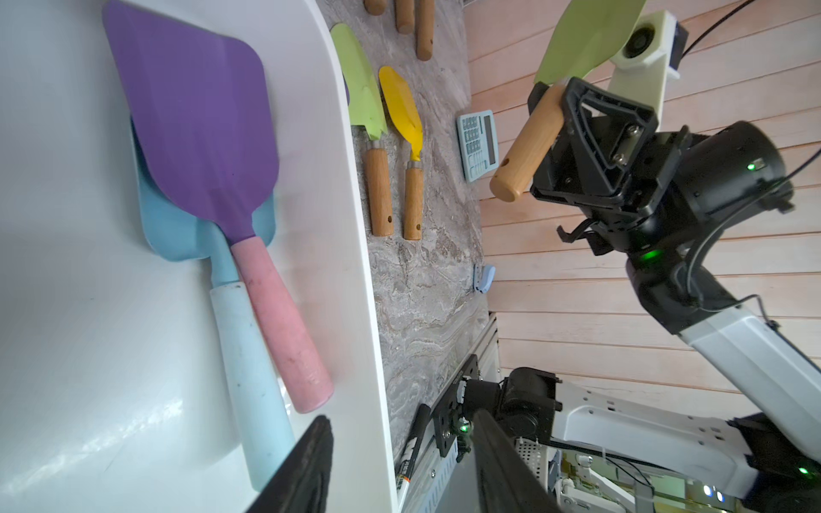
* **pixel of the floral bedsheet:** Not visible
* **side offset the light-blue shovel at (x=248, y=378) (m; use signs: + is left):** 0.079
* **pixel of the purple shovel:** (x=200, y=133)
